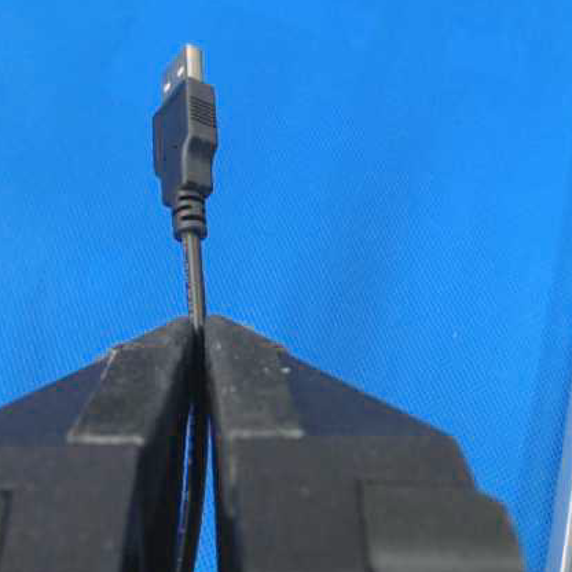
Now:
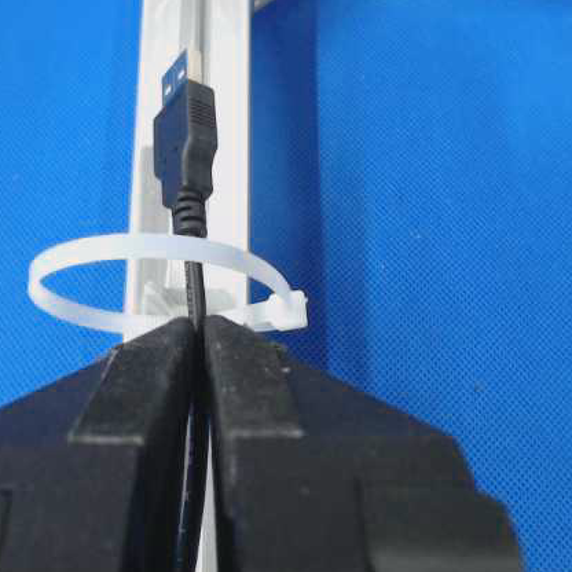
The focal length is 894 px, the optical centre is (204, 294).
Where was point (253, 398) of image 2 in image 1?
on the gripper
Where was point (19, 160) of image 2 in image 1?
[461, 317]
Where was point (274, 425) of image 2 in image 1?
on the gripper
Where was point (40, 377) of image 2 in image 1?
hidden
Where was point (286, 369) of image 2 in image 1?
on the gripper
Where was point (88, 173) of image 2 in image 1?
[527, 351]
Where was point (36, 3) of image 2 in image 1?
[490, 158]
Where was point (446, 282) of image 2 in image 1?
out of view
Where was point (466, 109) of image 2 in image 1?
out of view
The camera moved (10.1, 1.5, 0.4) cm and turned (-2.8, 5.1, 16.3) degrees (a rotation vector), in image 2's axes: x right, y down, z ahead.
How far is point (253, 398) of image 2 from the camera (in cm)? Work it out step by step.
Match in image 1: it moves with the camera, so can't triangulate
Estimated depth ≈ 10.7 cm
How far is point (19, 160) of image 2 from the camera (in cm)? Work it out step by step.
Match in image 1: (461, 317)
Lens distortion: small
Corrected for the turn = (461, 317) rotated by (2.8, -5.1, -16.3) degrees = (368, 213)
Shift in x = 368 − 19 = 349 px
Pixels from centre = 368 − 204 = 164 px
Depth = (focal length × move right − pixels from centre × move ahead) / shift = (894 × 10.1 − 164 × 0.4) / 349 = (9029.4 − 65.6) / 349 = 8963.8 / 349 = 25.7 cm
